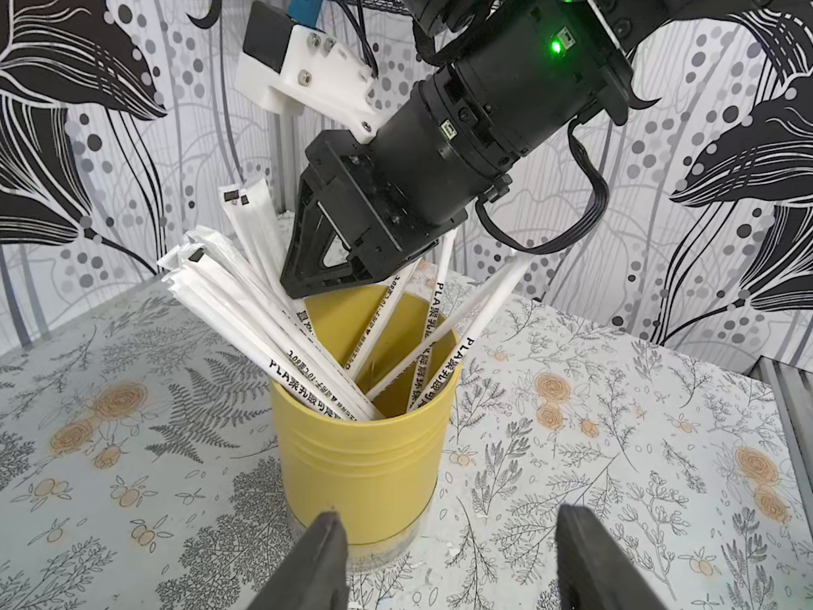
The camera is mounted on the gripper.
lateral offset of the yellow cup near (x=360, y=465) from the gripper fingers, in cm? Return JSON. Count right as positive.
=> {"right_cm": -4.6}
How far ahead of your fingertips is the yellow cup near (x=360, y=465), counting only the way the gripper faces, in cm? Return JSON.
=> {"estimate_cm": 10.5}
